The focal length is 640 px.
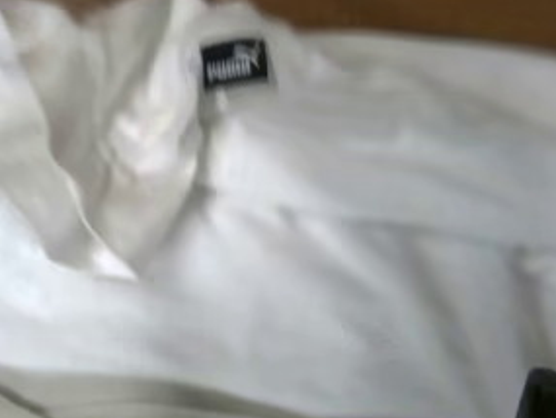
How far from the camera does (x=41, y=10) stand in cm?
18.3

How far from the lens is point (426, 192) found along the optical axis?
0.217 meters

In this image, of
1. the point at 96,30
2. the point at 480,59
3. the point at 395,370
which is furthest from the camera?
the point at 395,370

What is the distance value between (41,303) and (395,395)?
12.7cm

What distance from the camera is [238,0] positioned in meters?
0.193

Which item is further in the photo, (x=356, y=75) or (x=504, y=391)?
(x=504, y=391)

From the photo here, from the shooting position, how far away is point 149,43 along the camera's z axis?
0.613ft

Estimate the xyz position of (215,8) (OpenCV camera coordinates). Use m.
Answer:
(-0.019, -0.059, 0.185)

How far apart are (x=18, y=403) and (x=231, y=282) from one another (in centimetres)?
8.5

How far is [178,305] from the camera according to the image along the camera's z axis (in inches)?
8.41

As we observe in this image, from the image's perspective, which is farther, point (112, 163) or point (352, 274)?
point (352, 274)

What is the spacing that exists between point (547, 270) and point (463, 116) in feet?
0.209

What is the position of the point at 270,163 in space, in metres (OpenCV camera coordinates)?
(-0.003, -0.015, 0.204)

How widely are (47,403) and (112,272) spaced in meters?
0.058

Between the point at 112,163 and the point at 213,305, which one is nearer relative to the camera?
the point at 112,163

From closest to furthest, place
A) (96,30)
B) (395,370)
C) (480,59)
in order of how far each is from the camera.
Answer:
(96,30) → (480,59) → (395,370)

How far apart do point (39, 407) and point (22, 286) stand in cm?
4.4

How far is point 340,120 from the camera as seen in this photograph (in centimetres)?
20.6

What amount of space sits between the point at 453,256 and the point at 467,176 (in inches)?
1.10

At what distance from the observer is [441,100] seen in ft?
0.691

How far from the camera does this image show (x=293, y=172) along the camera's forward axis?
20.7 centimetres

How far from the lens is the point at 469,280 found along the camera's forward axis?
0.227 m

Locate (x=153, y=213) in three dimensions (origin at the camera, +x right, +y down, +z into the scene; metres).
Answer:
(-0.039, 0.001, 0.196)
